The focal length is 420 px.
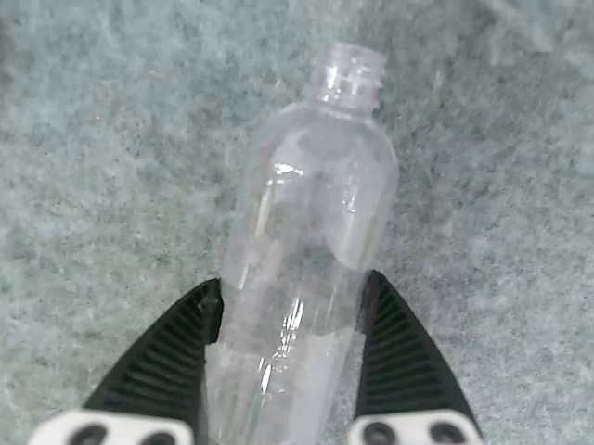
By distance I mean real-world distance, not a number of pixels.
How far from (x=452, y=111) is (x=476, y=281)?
0.068 m

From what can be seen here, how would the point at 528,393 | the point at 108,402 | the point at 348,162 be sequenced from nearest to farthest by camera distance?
1. the point at 108,402
2. the point at 348,162
3. the point at 528,393

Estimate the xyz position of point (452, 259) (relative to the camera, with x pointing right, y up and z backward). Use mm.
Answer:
(58, -14, -165)

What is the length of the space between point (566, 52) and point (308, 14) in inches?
3.49

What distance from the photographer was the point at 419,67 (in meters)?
0.143

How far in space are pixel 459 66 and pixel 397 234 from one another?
0.063 m

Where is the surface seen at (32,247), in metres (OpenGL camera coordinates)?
(-0.103, -0.009, -0.158)

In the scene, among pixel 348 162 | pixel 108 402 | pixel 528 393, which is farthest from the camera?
pixel 528 393

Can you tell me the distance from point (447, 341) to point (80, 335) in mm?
150

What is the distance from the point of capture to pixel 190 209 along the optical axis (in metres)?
0.155

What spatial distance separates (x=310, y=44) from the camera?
0.140 metres

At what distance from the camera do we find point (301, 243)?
139mm

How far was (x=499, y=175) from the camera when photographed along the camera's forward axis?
0.156 meters

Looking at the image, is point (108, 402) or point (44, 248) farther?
point (44, 248)

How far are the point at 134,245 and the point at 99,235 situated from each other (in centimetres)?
1.3

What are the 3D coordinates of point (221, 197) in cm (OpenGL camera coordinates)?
(-3.1, 0.9, -15.4)

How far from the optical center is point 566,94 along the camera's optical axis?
5.79 inches

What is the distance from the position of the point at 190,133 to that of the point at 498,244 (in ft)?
0.406

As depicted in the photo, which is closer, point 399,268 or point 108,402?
point 108,402

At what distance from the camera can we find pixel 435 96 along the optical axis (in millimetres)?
146

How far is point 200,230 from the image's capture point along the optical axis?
157 mm

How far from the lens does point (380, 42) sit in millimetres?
140
